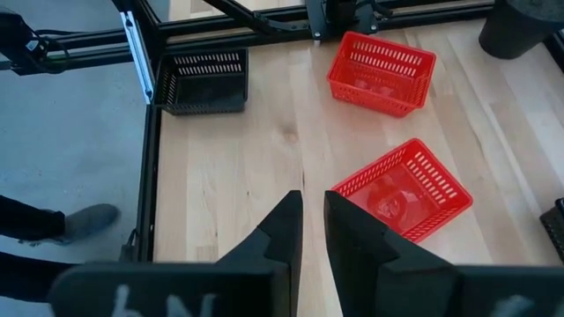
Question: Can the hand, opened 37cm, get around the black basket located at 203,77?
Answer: Yes.

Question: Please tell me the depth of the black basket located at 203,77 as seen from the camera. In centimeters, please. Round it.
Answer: 54cm.

